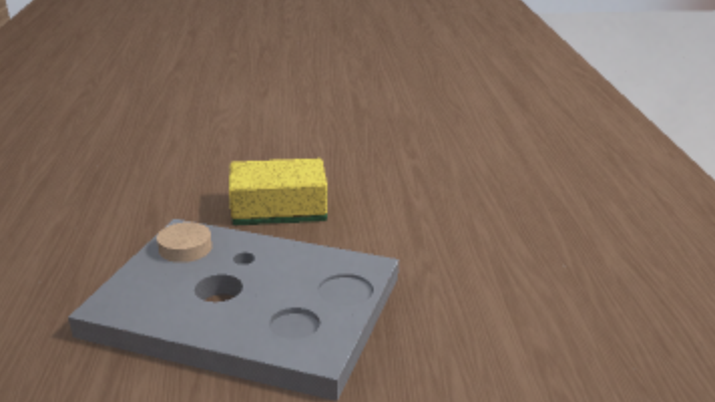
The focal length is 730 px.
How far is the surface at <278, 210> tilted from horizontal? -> 89 degrees
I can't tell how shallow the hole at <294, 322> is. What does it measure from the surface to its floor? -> 0.2 inches
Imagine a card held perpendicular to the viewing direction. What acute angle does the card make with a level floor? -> 62 degrees
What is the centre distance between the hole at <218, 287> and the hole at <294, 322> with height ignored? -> 2.8 inches
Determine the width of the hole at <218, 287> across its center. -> 1.4 inches
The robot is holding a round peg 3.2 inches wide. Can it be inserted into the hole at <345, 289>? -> nope
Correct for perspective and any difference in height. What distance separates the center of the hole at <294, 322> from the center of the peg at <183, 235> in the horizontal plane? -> 5.2 inches
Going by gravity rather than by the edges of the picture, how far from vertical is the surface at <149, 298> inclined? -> 90 degrees
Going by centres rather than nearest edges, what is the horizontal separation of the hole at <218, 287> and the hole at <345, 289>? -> 3.7 inches
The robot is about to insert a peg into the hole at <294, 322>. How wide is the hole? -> 1.4 inches
